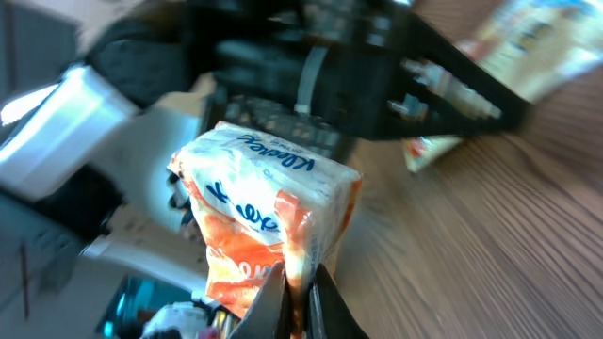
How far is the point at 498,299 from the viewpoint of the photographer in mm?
219

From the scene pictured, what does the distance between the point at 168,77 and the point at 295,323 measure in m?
0.193

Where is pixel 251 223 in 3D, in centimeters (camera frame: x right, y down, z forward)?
(-1.6, 1.9, 10.5)

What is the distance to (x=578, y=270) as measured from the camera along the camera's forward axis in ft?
0.585

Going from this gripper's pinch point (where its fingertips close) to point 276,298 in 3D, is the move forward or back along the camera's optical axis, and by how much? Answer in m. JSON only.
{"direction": "back", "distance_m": 0.025}

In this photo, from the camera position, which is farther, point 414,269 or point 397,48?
point 414,269

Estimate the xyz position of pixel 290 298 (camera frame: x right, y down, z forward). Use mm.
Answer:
(-2, 36, 85)

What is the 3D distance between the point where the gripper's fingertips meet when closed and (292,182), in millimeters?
31

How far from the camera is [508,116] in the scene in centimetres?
16.0

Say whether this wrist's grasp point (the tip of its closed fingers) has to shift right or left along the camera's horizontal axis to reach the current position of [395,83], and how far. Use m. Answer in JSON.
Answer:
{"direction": "right", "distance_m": 0.050}

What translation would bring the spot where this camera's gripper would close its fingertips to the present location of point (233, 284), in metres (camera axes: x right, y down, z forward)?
(-0.026, 0.011, 0.026)

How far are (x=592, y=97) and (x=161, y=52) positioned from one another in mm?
288

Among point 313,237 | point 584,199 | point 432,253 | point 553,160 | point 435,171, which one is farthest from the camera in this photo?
point 435,171

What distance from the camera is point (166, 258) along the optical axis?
39.7 centimetres

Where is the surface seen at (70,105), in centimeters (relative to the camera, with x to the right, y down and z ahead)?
(-18.2, -5.0, 24.1)

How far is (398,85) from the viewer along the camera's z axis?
0.159m

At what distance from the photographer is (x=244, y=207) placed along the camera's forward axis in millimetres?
103

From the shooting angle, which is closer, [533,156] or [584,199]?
[584,199]

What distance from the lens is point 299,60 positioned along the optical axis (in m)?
0.203

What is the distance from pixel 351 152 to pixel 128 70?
415 millimetres

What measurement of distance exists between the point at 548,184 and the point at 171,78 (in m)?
0.274

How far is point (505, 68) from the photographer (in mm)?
222

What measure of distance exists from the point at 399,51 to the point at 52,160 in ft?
1.024

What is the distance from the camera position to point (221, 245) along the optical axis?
0.381 feet

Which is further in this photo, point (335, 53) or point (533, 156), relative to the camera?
point (533, 156)

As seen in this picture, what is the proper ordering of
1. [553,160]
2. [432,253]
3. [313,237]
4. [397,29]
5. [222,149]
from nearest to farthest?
1. [313,237]
2. [222,149]
3. [397,29]
4. [553,160]
5. [432,253]

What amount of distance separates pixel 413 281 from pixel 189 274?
28.3 cm
